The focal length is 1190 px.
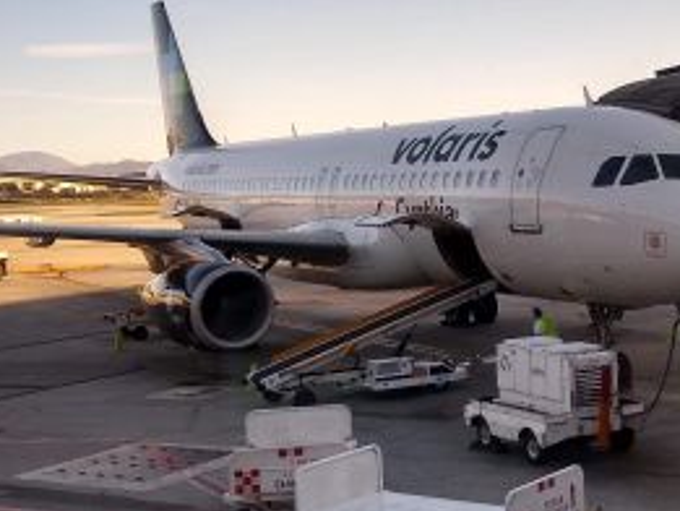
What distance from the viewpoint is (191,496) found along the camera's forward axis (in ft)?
50.2

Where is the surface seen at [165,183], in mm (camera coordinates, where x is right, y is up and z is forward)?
(-5919, 2476, 42512)

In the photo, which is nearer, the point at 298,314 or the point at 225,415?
the point at 225,415

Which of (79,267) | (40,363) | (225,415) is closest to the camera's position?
(225,415)

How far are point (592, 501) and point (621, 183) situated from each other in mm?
6242

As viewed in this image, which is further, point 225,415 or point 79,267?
point 79,267

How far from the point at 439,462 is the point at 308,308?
2056 cm

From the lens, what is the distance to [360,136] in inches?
1179

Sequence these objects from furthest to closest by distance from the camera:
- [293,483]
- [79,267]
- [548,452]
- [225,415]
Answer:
[79,267], [225,415], [548,452], [293,483]

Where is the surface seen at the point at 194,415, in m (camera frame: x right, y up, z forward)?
(-2.40, -2.69, 20.60)

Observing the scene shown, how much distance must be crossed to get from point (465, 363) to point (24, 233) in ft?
32.6

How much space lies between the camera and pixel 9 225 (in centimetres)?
2763

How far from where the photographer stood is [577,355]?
15640mm

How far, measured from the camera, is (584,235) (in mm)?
18994

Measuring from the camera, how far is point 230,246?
26.4m

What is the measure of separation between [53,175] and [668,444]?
28.9 m

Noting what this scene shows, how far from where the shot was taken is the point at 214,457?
17.3m

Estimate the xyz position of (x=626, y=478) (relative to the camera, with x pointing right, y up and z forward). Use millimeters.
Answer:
(3662, -2867, 14930)

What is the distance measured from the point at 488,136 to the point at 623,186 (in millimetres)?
4756

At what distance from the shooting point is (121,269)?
188 ft

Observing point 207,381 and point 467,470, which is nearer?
point 467,470

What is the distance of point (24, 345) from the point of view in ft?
102

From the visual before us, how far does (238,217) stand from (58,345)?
249 inches
